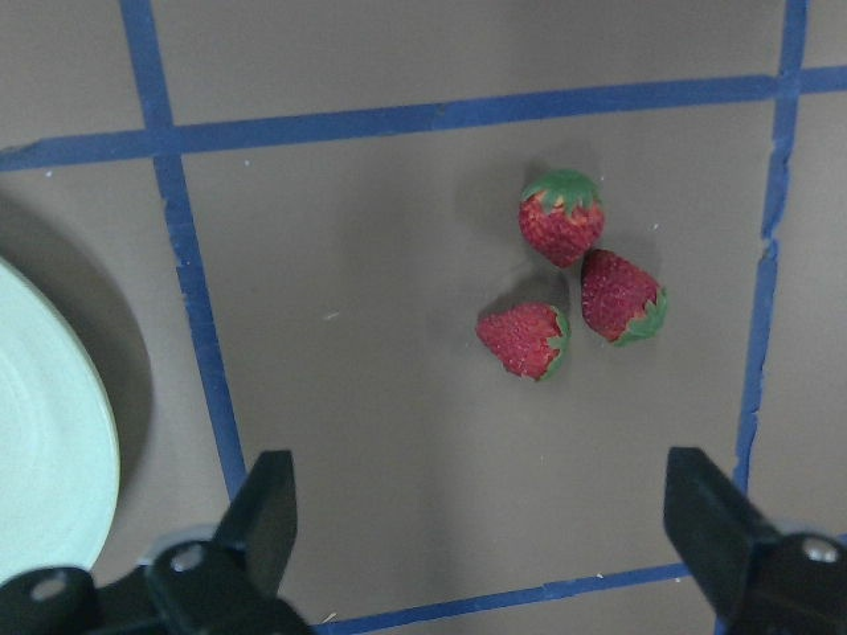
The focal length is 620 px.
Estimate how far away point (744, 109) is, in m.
0.24
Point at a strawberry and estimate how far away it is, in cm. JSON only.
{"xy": [625, 303], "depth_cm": 23.5}
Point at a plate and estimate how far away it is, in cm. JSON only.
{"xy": [60, 463], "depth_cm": 24.0}
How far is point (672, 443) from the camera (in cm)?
29.3
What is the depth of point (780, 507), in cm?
31.7
